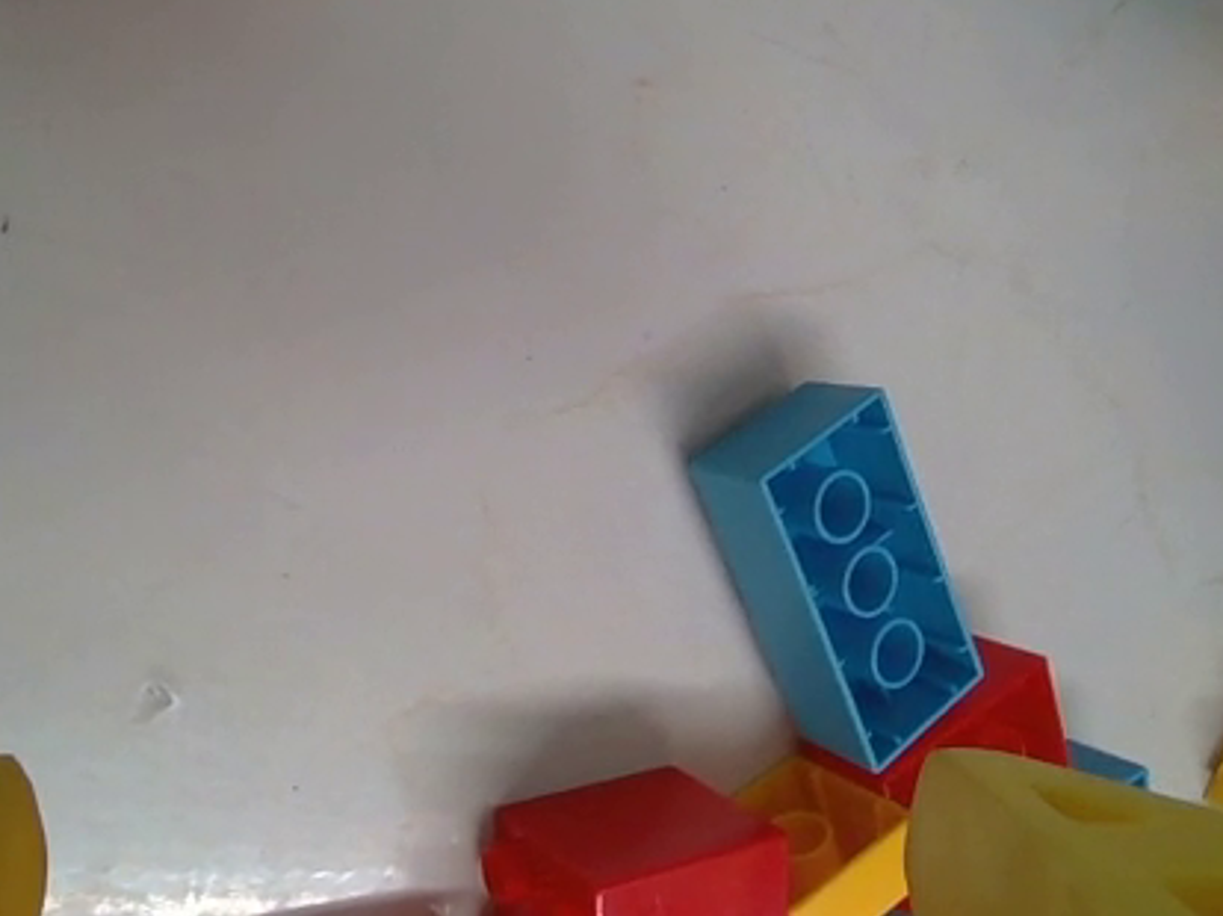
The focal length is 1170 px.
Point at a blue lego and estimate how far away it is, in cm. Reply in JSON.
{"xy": [810, 494], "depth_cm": 20.1}
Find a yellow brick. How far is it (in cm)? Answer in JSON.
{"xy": [843, 828], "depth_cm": 21.5}
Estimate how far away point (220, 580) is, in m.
0.176
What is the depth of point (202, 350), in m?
0.173
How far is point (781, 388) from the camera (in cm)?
22.4
